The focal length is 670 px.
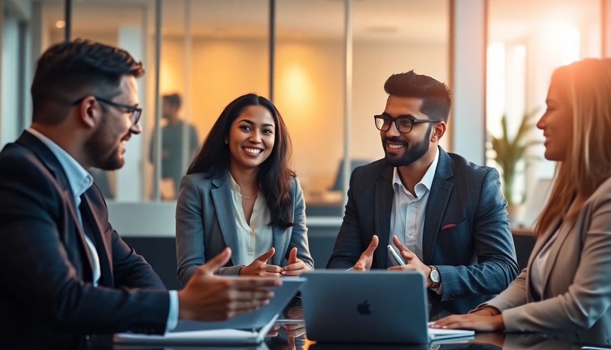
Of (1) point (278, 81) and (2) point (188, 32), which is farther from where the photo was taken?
(1) point (278, 81)

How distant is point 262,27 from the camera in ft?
26.8

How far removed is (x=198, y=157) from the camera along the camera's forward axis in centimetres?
315

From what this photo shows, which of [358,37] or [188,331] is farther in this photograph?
[358,37]

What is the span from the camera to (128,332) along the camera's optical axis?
5.59 feet

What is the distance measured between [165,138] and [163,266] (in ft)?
7.84

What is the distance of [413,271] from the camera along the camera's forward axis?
157 cm

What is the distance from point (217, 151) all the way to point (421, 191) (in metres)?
0.95

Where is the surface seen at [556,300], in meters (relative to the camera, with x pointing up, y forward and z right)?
(-0.35, 1.85, 0.70)

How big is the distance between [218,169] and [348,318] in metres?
1.56

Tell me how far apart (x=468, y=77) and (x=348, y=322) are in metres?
4.92

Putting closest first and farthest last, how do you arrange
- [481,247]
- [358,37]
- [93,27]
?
1. [481,247]
2. [93,27]
3. [358,37]

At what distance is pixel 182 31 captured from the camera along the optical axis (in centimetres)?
753

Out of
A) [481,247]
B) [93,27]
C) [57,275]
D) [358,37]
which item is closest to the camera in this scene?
[57,275]

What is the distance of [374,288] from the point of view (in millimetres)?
1611

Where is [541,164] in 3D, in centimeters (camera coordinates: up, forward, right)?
(11, 651, 229)

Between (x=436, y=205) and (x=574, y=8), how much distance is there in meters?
4.54

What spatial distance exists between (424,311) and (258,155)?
156 cm

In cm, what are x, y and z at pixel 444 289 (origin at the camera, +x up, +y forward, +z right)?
(-43, 250, 52)

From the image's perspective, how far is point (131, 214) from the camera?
238 inches

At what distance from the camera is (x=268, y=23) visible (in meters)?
8.10

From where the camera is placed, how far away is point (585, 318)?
182cm

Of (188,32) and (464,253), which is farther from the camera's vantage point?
(188,32)
